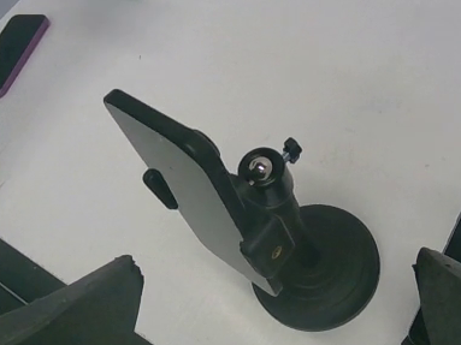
The separation between the fingertips and the phone stand at (x=308, y=259) measures 24 centimetres.
